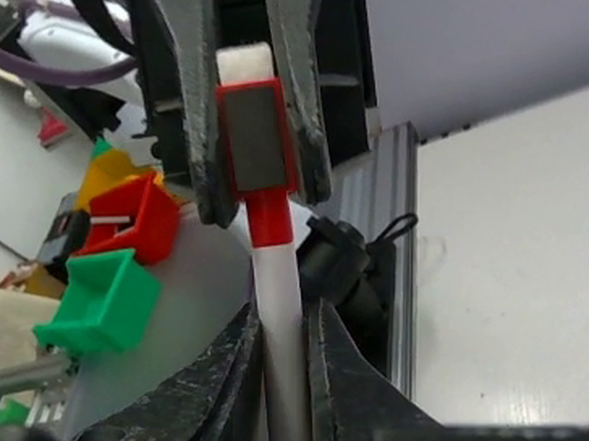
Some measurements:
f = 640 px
Ranking pixel <50, 310> and the red cap at <254, 139> by depth, the farther comes out as pixel <50, 310>.
The 3D distance between pixel <392, 42> and the red cap at <254, 139> comes to 67 cm.
From the viewpoint of this photo, pixel <421, 160> is 80 cm away.
By my estimate, pixel <395, 307> is 66 cm from the camera.
